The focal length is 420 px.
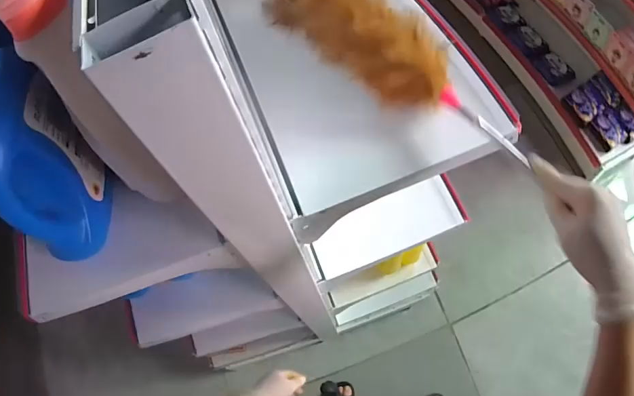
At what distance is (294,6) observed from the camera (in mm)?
502

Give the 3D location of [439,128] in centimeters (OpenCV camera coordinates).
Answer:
(14.6, -8.1, 47.6)

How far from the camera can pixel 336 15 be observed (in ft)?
1.50

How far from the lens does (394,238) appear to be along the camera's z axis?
719 millimetres

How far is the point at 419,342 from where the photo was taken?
1.30 m

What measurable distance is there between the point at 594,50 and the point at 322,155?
52.02 inches

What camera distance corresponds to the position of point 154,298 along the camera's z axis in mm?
718

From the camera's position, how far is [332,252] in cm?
72.9

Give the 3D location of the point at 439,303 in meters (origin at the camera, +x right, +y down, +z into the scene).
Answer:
(0.418, 0.348, 1.327)

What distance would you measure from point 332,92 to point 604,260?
1.176 ft

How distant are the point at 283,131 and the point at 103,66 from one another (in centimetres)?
32.3

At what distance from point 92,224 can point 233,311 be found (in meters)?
0.41

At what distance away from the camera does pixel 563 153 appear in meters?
1.43

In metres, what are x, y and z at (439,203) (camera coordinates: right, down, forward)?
(0.222, 0.009, 0.730)

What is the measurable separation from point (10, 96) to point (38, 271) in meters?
0.25

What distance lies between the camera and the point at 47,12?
9.94 inches

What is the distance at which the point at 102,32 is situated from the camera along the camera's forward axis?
18.4 centimetres
